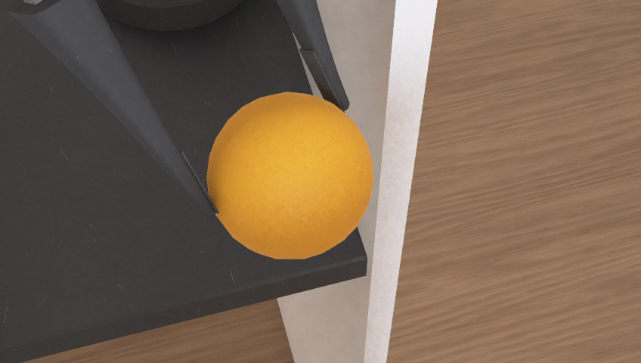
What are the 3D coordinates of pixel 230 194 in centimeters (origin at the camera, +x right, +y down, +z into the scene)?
(-3.9, 0.6, 43.7)

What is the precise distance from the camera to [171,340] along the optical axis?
1.65 metres

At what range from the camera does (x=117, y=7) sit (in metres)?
0.77

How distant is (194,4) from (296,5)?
0.33 m

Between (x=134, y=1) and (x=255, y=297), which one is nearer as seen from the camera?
(x=255, y=297)

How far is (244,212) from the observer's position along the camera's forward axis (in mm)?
435

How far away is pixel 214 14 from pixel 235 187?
1.230 feet

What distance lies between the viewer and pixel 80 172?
28.29 inches

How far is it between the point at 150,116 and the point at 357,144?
9.3 cm

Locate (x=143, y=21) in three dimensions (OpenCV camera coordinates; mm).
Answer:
(-137, -123, 774)

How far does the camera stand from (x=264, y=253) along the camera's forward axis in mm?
453

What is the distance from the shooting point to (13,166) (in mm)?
721

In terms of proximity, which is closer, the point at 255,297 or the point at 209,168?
the point at 209,168

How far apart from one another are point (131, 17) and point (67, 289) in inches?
8.85

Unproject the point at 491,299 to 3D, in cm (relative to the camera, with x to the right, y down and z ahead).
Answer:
(28.7, 19.8, 168.4)

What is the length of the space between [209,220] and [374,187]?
0.15m

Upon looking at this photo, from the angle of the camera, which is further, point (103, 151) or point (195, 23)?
point (195, 23)

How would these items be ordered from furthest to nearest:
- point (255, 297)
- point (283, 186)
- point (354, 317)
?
point (354, 317), point (255, 297), point (283, 186)

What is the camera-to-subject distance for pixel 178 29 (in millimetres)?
781

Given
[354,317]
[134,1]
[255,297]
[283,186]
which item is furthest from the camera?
[354,317]

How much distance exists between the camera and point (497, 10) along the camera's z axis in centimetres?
201.1

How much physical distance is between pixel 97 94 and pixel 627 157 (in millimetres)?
1561

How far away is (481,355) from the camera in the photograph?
163.3 centimetres
